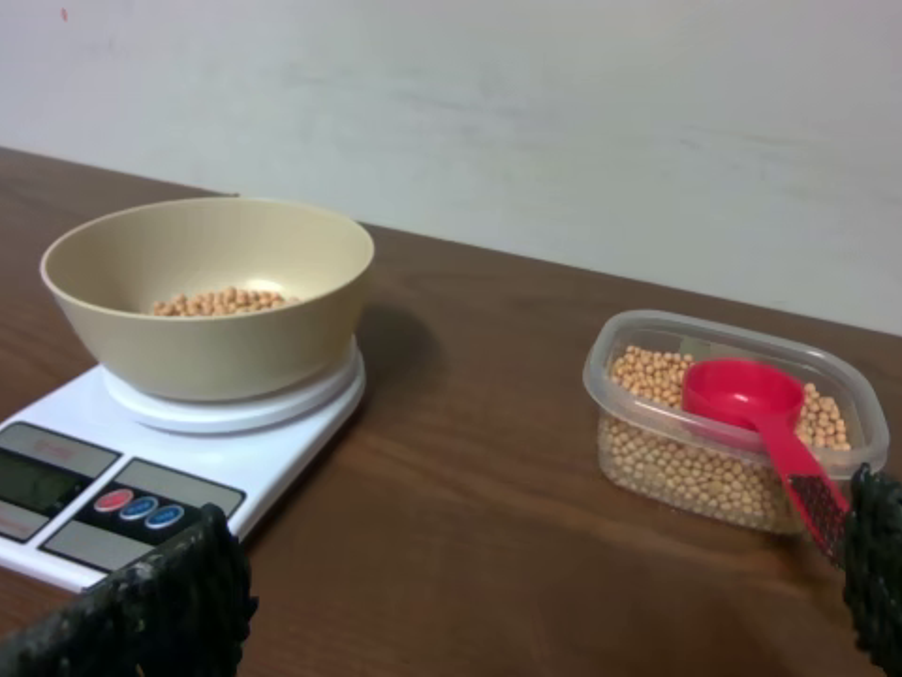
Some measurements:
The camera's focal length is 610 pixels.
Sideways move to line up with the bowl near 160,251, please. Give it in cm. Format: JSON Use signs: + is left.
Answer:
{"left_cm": 23.2}
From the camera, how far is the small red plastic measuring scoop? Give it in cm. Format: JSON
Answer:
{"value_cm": 34.2}
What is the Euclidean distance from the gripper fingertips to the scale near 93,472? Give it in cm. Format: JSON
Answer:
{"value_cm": 29.2}
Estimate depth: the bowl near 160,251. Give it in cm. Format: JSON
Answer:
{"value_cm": 38.3}
